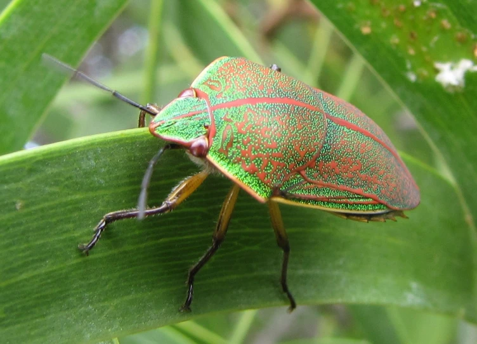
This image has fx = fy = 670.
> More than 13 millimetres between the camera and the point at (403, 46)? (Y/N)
Y
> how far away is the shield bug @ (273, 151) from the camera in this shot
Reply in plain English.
29 millimetres, roughly.
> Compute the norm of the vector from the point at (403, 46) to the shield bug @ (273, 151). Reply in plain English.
~8 millimetres
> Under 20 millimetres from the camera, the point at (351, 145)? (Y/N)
N
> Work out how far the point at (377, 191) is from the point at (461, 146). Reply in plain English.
Somewhere around 5 millimetres.
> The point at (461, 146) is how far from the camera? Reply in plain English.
31 millimetres from the camera.
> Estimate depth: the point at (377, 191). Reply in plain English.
It's 30 millimetres away.
